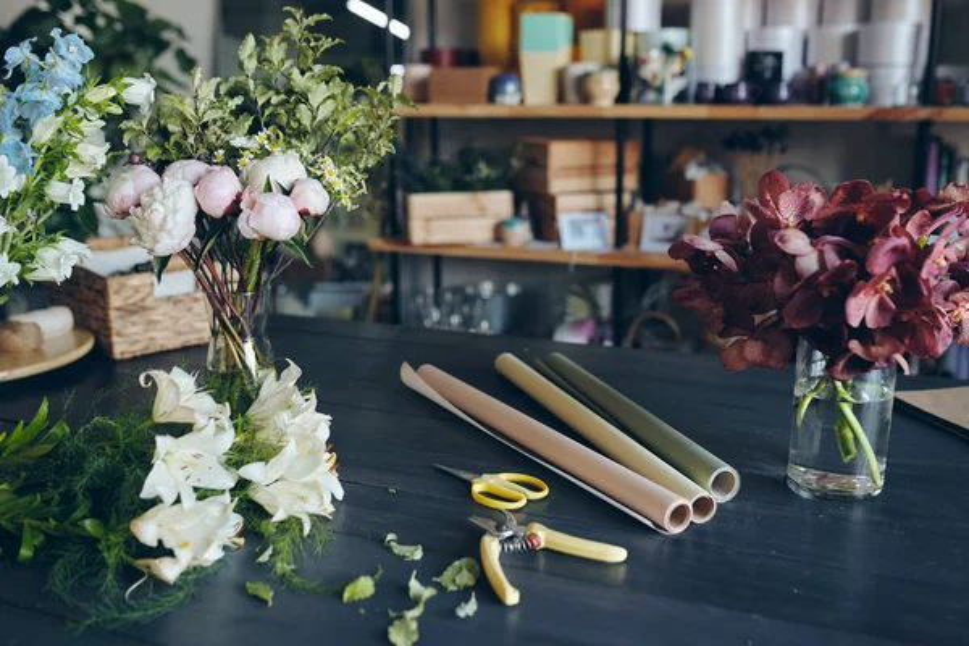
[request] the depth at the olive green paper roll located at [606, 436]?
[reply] 2.2 m
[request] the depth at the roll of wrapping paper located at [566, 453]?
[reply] 2.2 m
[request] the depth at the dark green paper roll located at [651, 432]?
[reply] 2.2 m
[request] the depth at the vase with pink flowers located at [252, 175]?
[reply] 2.2 m
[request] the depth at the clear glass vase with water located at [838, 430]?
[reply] 2.1 m
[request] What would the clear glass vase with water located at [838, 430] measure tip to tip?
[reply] 0.2 m
